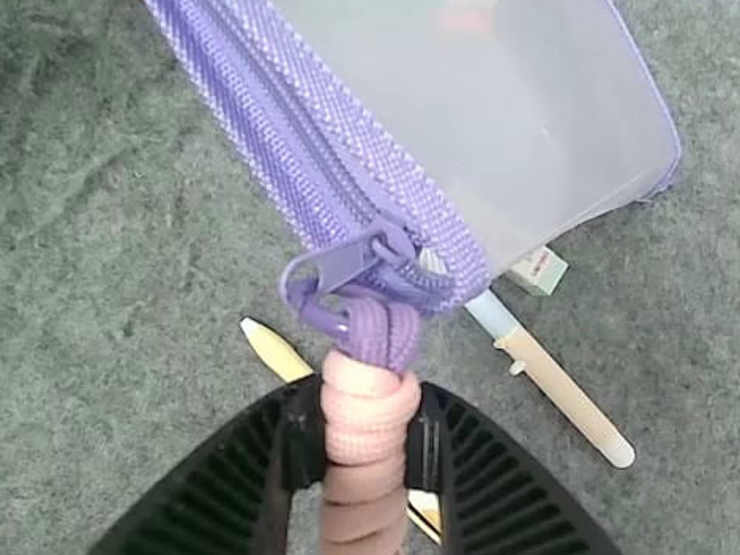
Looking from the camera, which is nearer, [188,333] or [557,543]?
[557,543]

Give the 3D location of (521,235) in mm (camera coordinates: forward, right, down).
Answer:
(283, 61, -17)

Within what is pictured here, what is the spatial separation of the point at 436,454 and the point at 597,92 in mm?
227

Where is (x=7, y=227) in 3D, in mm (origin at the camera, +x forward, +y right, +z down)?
(261, -127, -17)

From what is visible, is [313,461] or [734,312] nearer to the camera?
[313,461]

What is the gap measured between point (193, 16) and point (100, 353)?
15.9 cm

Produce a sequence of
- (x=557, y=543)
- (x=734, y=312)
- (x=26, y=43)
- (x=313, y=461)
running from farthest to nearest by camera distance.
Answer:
(x=734, y=312), (x=26, y=43), (x=313, y=461), (x=557, y=543)

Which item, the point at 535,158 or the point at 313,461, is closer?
the point at 313,461

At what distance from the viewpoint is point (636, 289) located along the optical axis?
303mm

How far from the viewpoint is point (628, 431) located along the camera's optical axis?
0.983 feet

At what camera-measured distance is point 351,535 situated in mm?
120

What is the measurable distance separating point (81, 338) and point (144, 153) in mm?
71

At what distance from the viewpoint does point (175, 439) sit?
0.27 metres

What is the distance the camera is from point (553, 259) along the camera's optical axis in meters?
0.29

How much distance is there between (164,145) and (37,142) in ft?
0.14

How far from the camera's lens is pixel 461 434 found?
0.383 feet

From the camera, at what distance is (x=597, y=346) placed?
0.980 feet

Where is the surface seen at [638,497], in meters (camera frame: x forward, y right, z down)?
(0.298, 0.115, 0.094)

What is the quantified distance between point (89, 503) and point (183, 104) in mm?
149

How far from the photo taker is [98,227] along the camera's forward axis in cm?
26.6

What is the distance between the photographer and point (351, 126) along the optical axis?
5.33 inches

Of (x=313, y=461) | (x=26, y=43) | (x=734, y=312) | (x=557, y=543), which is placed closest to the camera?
(x=557, y=543)

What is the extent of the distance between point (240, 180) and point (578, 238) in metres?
0.14
